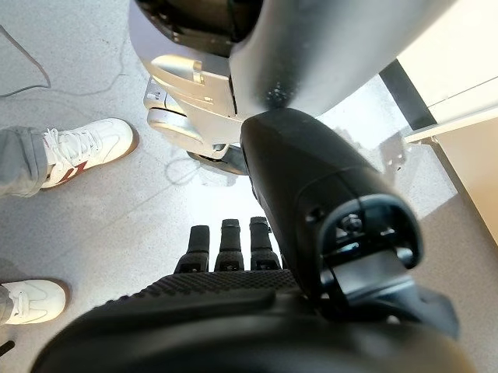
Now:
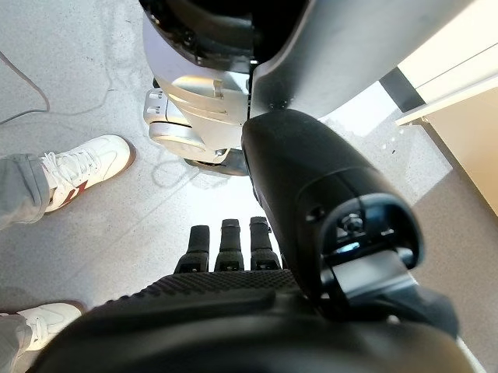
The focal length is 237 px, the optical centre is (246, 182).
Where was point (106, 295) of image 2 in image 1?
[92, 278]
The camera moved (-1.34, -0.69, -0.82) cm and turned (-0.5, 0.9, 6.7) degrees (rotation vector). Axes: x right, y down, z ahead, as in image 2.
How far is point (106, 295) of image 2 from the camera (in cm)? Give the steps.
Same point in image 1: (92, 278)
Lens distortion: small
Corrected for the turn = (92, 278) rotated by (0.5, -0.9, -6.7) degrees = (100, 294)
Shift in x = 100 − 106 = -6 px, too small to triangulate
Estimated depth ≈ 67.0 cm
